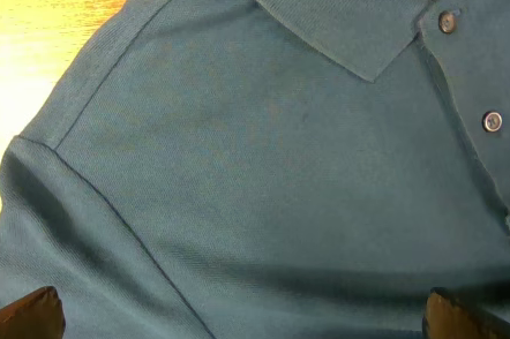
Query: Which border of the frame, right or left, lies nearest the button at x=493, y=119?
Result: right
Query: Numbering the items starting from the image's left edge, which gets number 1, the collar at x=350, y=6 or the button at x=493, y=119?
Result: the collar
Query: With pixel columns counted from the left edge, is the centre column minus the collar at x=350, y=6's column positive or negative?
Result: negative
